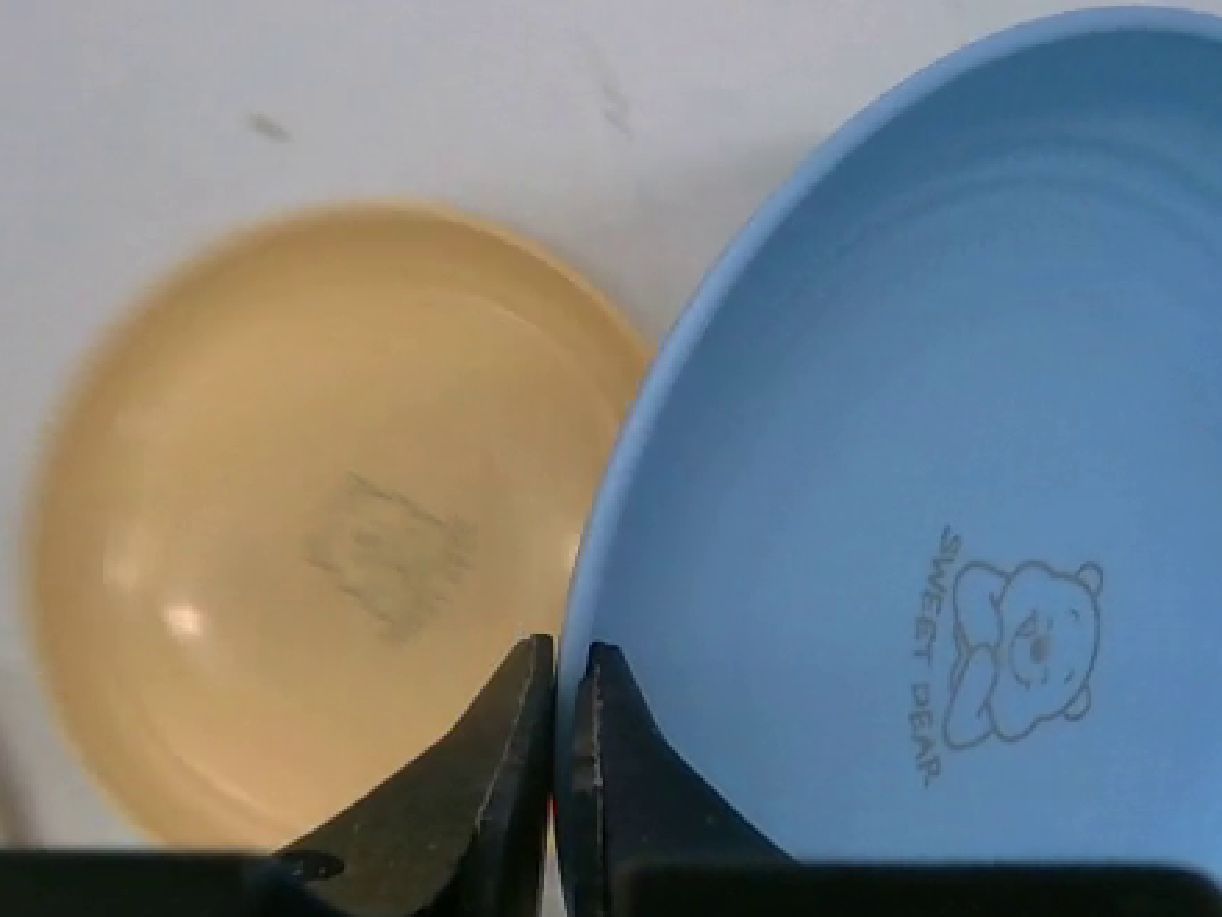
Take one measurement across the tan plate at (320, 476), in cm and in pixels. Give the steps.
Physical span ≈ 19.2 cm
Edge pixels: (65, 723), (566, 271)
Span in pixels = √((566 - 65)² + (723 - 271)²) = 675 px
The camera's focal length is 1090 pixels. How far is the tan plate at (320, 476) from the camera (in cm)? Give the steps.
Depth = focal length · physical span / span in pixels = 1090 · 19.2 / 675 = 31.0 cm
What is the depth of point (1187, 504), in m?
0.189
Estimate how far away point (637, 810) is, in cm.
9.0
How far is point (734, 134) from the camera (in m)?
0.327
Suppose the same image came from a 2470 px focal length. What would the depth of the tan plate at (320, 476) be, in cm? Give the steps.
Depth = focal length · physical span / span in pixels = 2470 · 19.2 / 675 = 70.3 cm
